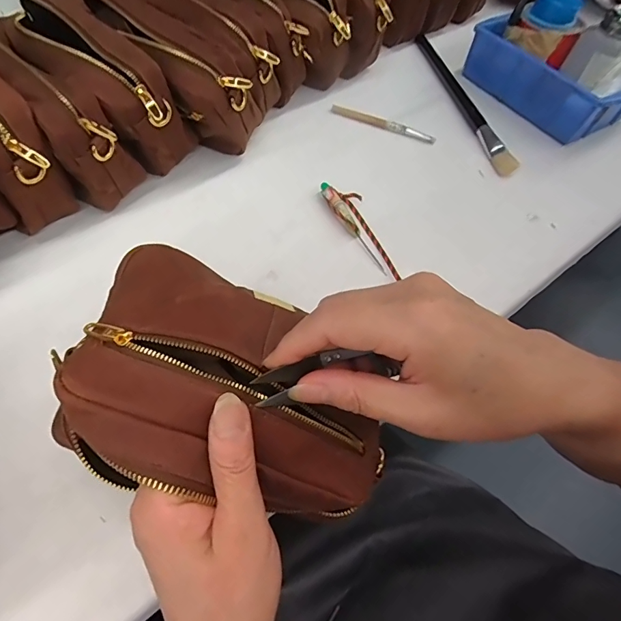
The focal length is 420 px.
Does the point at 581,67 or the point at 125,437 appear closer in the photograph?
the point at 125,437

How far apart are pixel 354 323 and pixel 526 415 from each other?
8.2 cm

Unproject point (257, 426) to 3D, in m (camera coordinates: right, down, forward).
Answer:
(-0.026, 0.057, 0.207)

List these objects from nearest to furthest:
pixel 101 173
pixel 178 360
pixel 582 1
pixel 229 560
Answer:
1. pixel 229 560
2. pixel 178 360
3. pixel 101 173
4. pixel 582 1

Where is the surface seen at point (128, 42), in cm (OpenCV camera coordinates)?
(-15.7, -23.0, 35.1)

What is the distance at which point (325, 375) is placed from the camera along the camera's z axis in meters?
0.199

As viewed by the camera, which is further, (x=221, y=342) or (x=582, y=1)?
(x=582, y=1)

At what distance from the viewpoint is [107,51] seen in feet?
1.111

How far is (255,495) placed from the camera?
19.0 centimetres

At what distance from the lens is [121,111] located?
344 mm

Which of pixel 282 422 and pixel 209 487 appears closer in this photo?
pixel 209 487

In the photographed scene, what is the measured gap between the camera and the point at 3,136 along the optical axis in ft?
0.966

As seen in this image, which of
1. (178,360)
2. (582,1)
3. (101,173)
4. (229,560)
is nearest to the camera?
(229,560)

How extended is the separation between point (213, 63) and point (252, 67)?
4.9 cm

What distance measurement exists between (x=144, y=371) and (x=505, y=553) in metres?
0.431

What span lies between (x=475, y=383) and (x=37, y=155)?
337 mm

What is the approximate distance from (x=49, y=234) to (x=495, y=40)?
0.578 meters

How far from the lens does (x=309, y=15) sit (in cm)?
45.7

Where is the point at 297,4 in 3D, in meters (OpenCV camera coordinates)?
(-0.015, -0.326, 0.447)

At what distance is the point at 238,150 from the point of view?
1.478ft

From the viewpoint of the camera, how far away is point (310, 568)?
44.5 centimetres

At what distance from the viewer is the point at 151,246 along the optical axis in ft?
0.850

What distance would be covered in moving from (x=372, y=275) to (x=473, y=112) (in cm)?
29.2
